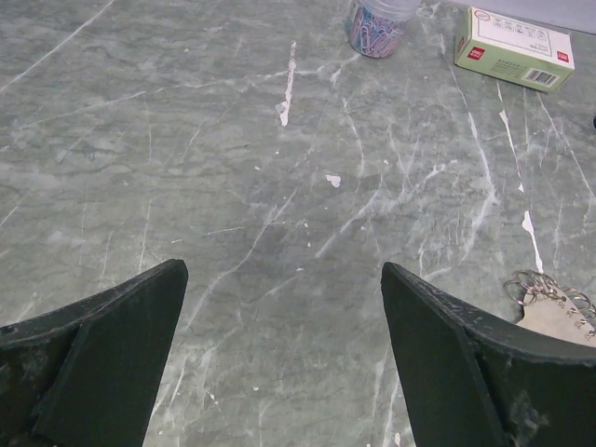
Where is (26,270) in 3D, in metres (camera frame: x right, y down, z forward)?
(-0.173, 0.028, 0.230)

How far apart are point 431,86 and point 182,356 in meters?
0.34

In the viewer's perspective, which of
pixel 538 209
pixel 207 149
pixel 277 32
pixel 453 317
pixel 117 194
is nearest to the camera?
pixel 453 317

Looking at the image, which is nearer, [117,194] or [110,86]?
[117,194]

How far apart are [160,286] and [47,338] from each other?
52 millimetres

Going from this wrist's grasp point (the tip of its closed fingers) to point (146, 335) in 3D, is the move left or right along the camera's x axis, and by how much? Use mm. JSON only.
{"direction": "left", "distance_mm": 48}

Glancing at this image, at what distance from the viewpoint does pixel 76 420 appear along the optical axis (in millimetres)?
79

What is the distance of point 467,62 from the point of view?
0.38 metres

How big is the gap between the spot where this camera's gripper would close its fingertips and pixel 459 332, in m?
0.08

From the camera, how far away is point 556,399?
2.00 inches

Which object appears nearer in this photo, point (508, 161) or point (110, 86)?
point (110, 86)

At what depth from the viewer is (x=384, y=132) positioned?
0.33 metres

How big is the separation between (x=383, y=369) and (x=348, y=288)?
0.193ft

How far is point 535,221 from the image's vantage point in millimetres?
321

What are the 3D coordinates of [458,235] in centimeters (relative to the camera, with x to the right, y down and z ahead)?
(13.3, 0.7, 30.0)

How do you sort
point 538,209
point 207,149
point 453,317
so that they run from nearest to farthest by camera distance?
point 453,317, point 207,149, point 538,209

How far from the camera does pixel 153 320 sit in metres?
0.12

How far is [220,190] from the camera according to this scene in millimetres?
277

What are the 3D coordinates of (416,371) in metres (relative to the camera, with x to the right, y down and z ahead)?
(0.036, 0.043, 0.108)

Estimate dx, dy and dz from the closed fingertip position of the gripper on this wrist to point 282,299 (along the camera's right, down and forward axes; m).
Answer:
(-0.011, 0.032, 0.103)

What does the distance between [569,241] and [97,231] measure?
1.262ft

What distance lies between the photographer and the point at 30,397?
0.214 feet

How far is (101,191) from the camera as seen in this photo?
0.26 metres

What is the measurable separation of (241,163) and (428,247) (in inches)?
6.43

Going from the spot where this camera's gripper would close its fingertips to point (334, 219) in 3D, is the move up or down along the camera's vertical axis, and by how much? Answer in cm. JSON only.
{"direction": "up", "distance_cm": 2.4}

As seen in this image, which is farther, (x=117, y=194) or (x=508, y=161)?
(x=508, y=161)

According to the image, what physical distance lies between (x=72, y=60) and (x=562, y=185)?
0.45m
